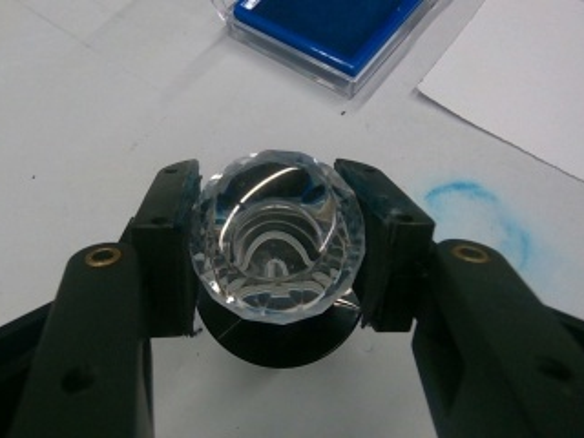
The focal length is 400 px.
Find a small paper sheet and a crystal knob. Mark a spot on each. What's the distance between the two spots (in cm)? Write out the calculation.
Small paper sheet: pixel (531, 75), depth: about 19.8 cm
Crystal knob: pixel (276, 230), depth: about 9.2 cm
Difference in the image plane: about 15.7 cm
Depth difference = 19.8 - 9.2 = 10.6 cm
Straight-line distance = sqrt(difference in the image plane^2 + depth difference^2) = sqrt(15.7^2 + 10.6^2) = 18.9 cm
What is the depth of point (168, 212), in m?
0.085
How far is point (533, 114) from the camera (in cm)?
18.8
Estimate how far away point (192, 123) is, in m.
0.210
